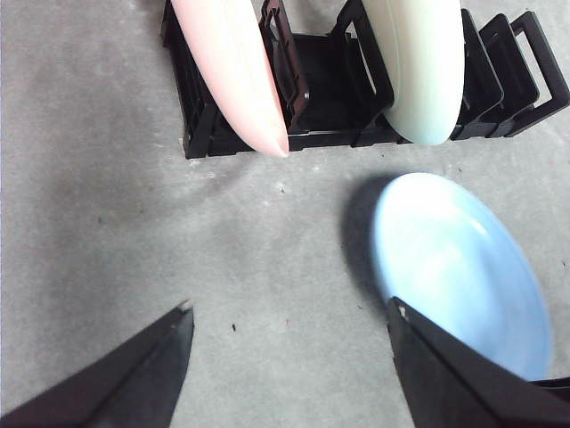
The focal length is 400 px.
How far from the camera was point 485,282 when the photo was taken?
40.7 centimetres

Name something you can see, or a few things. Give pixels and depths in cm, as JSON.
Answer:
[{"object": "blue plate", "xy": [453, 267], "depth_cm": 40.0}, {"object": "rack", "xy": [320, 81], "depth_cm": 39.4}]

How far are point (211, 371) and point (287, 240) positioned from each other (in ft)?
0.38

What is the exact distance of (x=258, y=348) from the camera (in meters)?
0.30

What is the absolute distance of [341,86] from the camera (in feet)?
1.30

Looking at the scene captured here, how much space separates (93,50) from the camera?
327mm

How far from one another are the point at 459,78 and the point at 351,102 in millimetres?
129

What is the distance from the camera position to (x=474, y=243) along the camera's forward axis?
418mm

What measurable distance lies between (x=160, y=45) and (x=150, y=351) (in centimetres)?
32.6

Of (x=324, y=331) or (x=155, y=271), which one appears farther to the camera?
(x=324, y=331)

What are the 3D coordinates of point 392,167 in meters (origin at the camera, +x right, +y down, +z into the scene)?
(0.102, -0.048, 0.410)

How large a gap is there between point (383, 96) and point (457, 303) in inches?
8.16

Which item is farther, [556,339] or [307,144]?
[556,339]

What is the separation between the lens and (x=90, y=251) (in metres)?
0.28

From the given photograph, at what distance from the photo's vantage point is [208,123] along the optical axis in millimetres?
285

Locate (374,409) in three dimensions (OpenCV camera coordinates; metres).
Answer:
(0.066, 0.155, 0.323)

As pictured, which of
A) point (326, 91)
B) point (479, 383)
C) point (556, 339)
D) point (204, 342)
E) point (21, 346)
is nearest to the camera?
point (479, 383)

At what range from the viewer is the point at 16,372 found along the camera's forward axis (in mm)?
244
